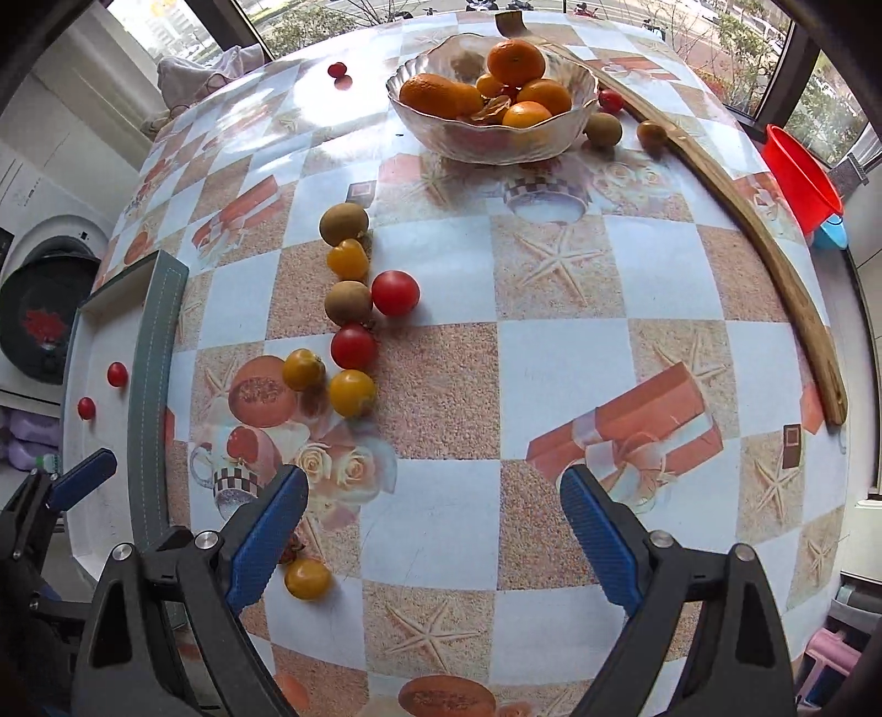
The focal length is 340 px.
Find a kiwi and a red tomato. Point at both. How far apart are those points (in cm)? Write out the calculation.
Kiwi: pixel (344, 220), depth: about 16.3 cm
Red tomato: pixel (393, 289), depth: about 15.2 cm
Difference in the image plane: about 5.2 cm
Depth difference = 16.3 - 15.2 = 1.1 cm
Straight-line distance = sqrt(difference in the image plane^2 + depth difference^2) = sqrt(5.2^2 + 1.1^2) = 5.3 cm
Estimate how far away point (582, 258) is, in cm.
15.5
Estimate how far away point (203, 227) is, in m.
0.224
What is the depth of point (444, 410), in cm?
15.5
